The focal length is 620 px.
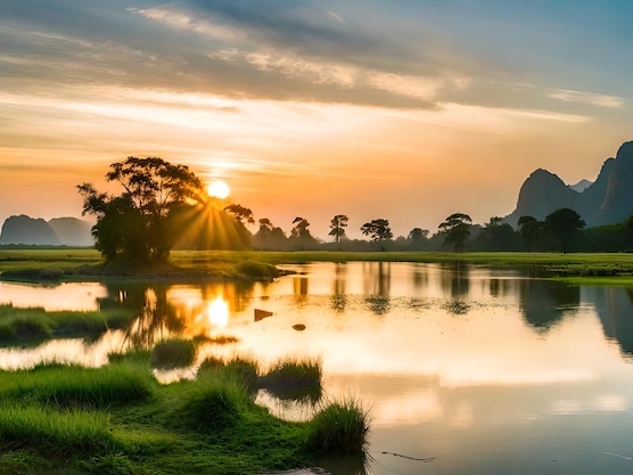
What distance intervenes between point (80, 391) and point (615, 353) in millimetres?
21348

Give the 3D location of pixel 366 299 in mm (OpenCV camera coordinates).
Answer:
(3995, 4964, 49577)

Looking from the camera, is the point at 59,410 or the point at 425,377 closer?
the point at 59,410

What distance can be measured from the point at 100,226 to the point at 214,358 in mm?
61197

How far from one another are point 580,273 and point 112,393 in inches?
2868

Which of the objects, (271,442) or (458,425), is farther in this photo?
(458,425)

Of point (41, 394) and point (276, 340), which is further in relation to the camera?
point (276, 340)

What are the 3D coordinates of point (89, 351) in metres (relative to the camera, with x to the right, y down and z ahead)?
(-9.21, 4.62, 25.09)

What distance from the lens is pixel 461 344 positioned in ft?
91.2

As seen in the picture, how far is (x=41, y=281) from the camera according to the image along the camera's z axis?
224 feet

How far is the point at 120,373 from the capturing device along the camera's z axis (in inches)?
615

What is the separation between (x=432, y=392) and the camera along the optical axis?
1871 centimetres

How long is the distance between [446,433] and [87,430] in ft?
26.7

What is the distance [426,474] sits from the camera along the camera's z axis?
39.5 feet

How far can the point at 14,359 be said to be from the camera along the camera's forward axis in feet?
75.3

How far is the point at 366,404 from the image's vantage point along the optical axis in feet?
56.0

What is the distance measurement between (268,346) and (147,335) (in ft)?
23.2

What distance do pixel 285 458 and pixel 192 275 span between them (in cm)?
6518

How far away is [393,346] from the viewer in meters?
26.9

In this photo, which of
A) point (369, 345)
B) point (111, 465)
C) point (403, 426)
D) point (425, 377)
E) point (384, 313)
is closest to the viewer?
point (111, 465)

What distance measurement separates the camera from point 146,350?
23351 mm

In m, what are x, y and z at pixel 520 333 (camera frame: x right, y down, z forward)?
(10.52, 4.93, 31.55)

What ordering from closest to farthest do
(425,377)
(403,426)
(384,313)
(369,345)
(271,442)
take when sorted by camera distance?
(271,442)
(403,426)
(425,377)
(369,345)
(384,313)
